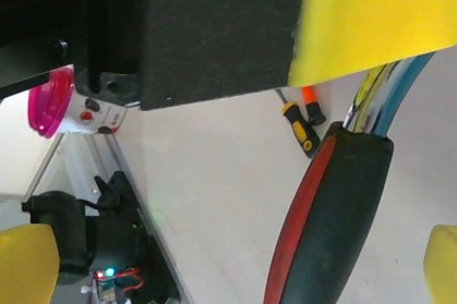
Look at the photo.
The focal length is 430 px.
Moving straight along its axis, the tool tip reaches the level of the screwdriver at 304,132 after 249 millimeters.
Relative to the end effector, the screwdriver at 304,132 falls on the right.
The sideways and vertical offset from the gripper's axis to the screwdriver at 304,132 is 56 millimeters right and 125 millimeters down.
